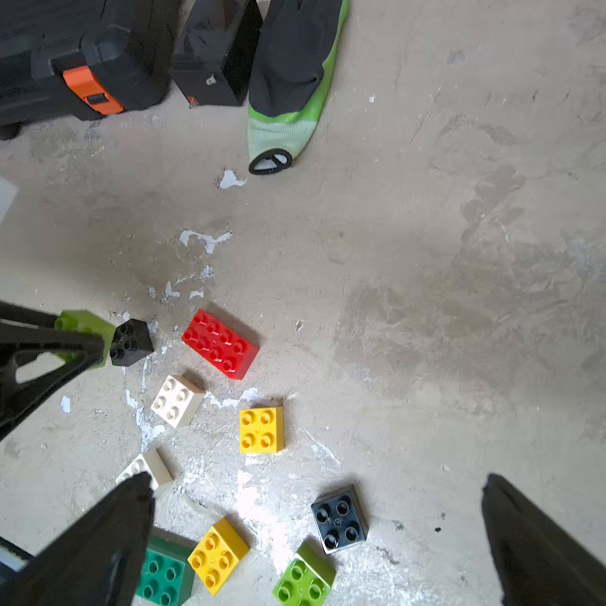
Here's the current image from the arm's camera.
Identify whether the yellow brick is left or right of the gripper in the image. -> left
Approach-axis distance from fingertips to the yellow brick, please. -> 8.9 centimeters
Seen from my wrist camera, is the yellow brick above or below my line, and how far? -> down: 19.0 centimeters
